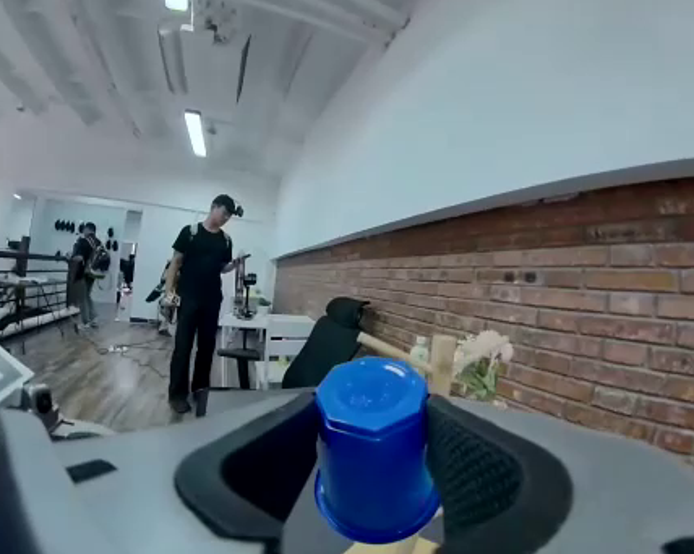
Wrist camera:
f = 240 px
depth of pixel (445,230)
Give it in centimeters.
about 96.5 centimeters
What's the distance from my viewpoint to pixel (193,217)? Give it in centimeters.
about 425.7 centimeters
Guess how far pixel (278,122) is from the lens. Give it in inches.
about 119.8 inches
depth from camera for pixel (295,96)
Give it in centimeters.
about 247.8 centimeters
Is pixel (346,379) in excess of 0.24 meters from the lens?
no
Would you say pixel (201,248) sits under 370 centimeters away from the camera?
yes
